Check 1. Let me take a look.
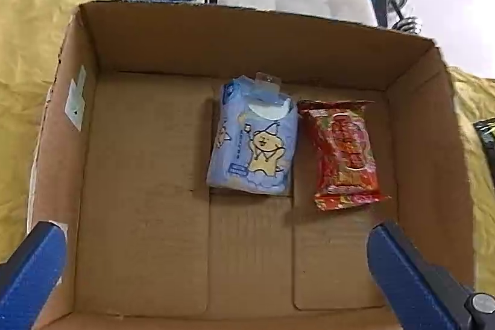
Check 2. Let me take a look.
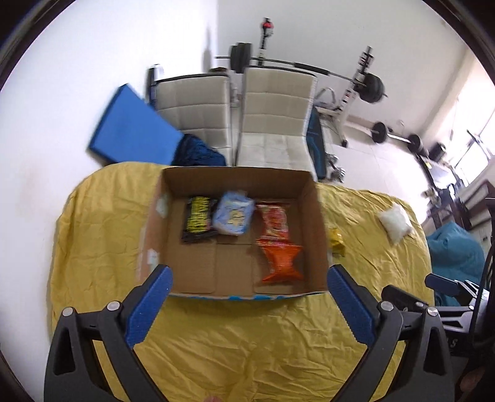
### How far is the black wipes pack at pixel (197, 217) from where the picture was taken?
about 401 mm

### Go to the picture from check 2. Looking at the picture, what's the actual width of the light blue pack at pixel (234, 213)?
about 76 mm

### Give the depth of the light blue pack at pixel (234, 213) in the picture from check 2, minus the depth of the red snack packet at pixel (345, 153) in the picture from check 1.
82 mm

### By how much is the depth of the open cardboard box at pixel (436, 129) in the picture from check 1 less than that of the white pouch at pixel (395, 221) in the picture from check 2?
116 mm

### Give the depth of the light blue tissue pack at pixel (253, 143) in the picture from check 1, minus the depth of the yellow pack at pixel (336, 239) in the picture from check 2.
-80 mm

